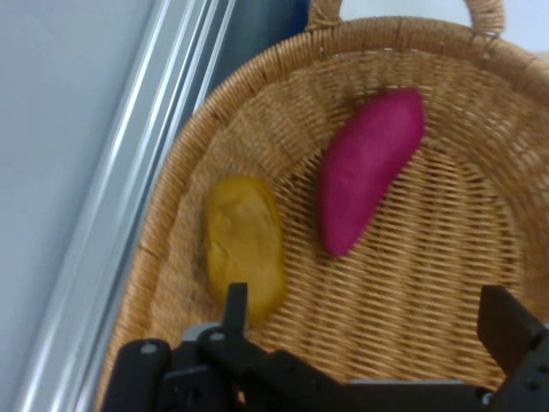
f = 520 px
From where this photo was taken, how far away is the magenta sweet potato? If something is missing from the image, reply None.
roughly 31.4 cm

